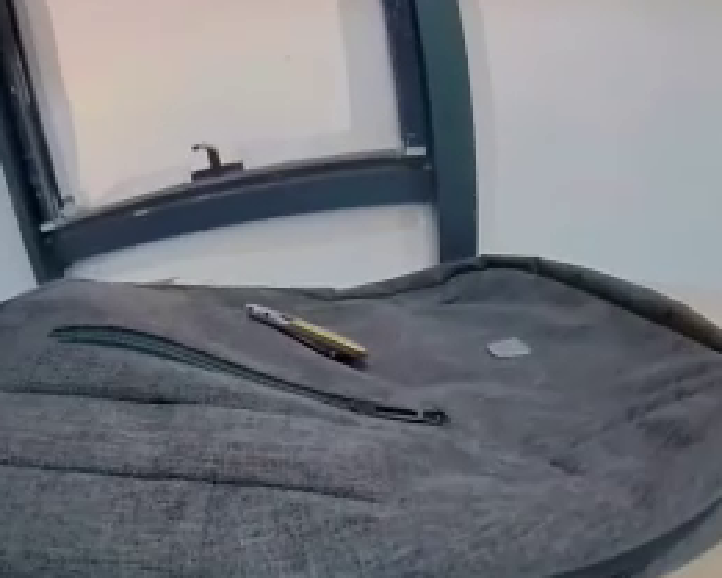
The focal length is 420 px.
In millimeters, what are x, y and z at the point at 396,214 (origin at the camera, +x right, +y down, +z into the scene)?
(72, -149, 902)

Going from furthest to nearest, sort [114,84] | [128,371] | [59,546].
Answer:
[114,84]
[128,371]
[59,546]

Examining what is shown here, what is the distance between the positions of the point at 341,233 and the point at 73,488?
0.836 metres

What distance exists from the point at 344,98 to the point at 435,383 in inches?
32.10

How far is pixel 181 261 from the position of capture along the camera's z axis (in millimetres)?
906

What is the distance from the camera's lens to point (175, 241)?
2.943 feet

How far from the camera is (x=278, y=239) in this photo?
2.971 feet

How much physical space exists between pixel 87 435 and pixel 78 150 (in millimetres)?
1029

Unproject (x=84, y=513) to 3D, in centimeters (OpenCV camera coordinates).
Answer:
(-7.3, 5.5, 8.3)

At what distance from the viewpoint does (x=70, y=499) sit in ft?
0.280

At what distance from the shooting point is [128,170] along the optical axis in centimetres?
90.1

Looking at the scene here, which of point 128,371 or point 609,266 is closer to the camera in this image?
point 128,371

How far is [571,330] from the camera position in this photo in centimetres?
24.9

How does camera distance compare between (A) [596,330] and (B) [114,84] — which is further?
(B) [114,84]

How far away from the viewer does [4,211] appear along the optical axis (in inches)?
29.85

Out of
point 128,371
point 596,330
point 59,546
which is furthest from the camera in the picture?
point 596,330

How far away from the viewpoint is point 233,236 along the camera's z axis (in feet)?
2.953

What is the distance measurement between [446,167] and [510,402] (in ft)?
2.286

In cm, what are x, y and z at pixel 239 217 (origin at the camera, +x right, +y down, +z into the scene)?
(-24.2, -15.6, 88.1)

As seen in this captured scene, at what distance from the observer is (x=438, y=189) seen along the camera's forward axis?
83.5 cm

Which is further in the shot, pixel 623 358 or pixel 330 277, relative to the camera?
pixel 330 277

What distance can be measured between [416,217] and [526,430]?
763mm

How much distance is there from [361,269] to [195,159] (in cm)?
42.6
